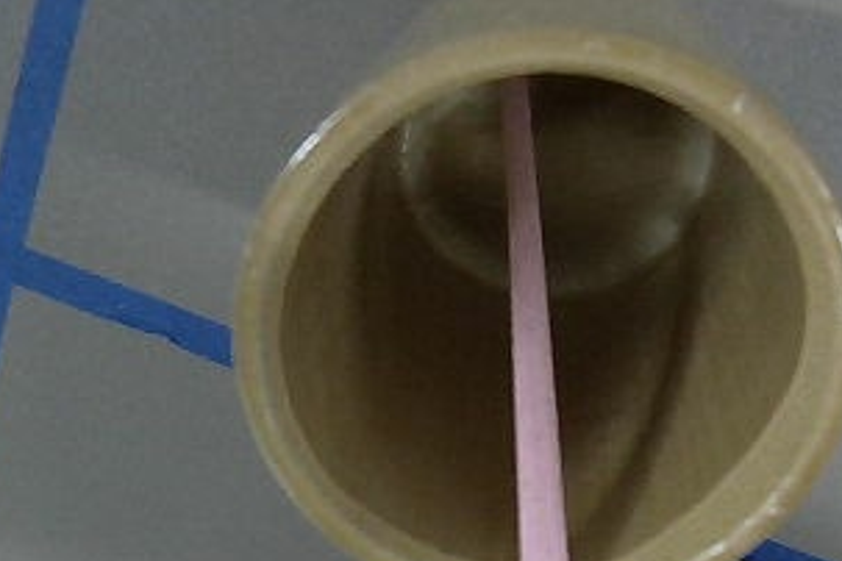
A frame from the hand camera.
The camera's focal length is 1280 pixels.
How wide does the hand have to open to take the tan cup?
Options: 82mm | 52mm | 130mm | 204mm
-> 82mm
